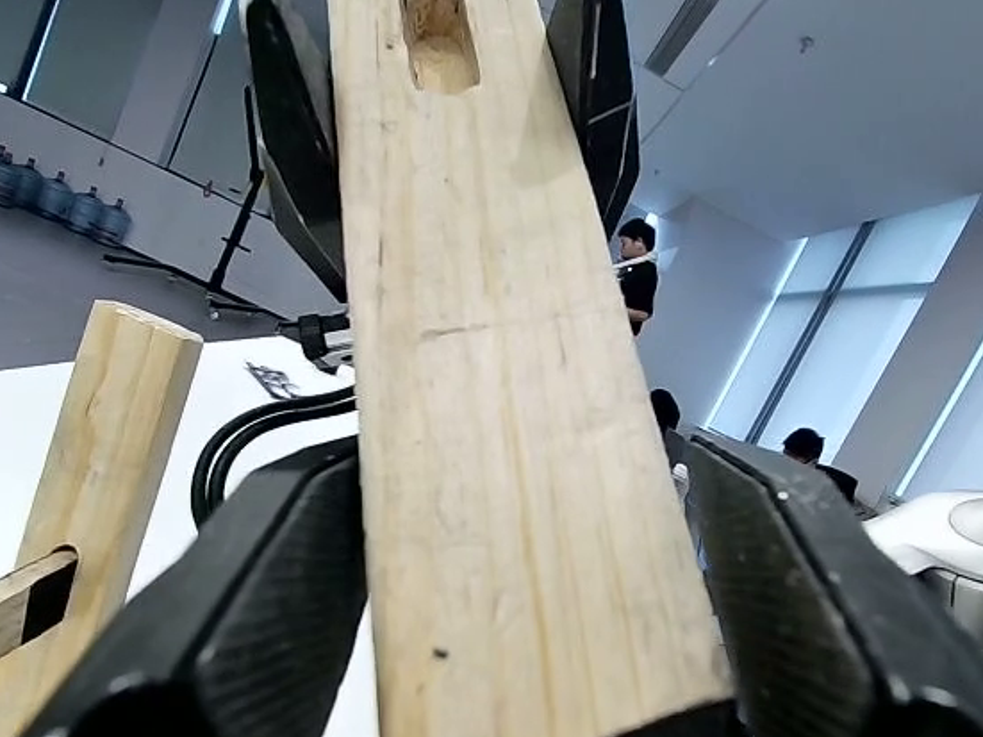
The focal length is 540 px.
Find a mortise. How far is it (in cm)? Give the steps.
Position in the image: (437, 29)
Edge pixels: (403, 36), (468, 23)
Apparent span = √((468 − 403)² + (36 − 23)²) = 66 px
True span ≈ 1.4 cm
Distance from the camera = focal length × true span ÷ apparent span = 540 × 1.4 ÷ 66 = 11.5 cm
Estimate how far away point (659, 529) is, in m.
0.078
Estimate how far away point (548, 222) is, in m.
0.097
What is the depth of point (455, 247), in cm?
9.4
